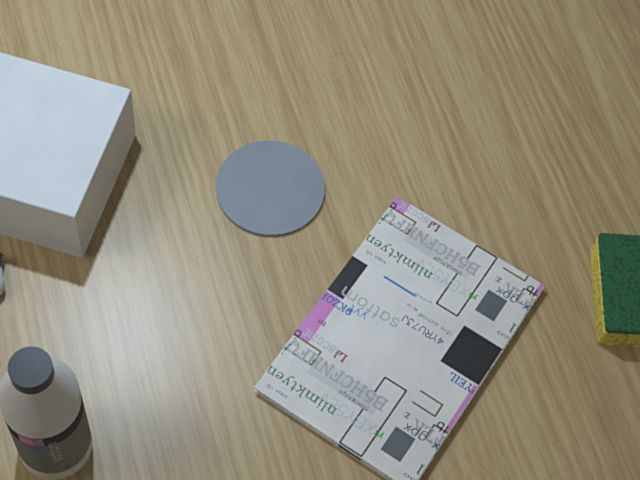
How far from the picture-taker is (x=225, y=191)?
1.125 metres

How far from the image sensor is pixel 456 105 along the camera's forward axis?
3.904 feet

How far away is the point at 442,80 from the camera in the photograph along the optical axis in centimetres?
120.2

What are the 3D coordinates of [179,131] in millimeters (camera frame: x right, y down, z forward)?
(-126, -97, 1155)

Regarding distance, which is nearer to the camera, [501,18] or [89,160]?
[89,160]

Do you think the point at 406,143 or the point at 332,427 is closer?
the point at 332,427

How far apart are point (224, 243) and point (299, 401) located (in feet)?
0.524

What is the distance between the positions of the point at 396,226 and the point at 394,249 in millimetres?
23

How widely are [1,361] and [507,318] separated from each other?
1.373ft

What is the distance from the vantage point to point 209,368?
3.446ft

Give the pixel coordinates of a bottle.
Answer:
(45,414)

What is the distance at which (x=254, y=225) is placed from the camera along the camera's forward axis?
1111mm

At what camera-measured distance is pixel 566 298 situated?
1.104 metres

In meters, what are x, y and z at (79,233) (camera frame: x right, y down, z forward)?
(-0.197, -0.005, 1.054)

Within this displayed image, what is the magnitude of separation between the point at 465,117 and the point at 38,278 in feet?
1.349

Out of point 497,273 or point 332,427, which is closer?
point 332,427

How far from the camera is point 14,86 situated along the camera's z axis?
1078mm

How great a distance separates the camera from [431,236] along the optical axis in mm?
1113
